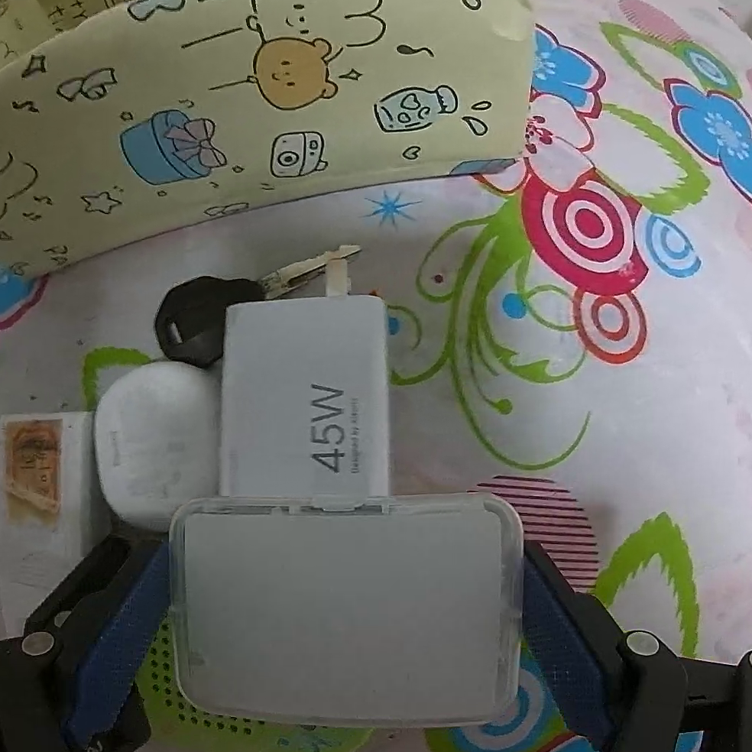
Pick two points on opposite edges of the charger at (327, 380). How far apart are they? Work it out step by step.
True size ≈ 4.6 cm
Opposite edges: (222, 380), (387, 380)
Size in the image = 387 - 222 = 165 px
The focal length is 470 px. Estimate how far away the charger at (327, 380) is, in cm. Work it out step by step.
Distance = focal length × true size / size in the image = 470 × 4.6 / 165 = 13.1 cm
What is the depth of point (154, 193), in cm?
13.3
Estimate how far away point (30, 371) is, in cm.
16.5
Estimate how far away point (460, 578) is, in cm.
9.9
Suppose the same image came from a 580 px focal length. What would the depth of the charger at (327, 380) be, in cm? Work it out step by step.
Distance = focal length × true size / size in the image = 580 × 4.6 / 165 = 16.2 cm
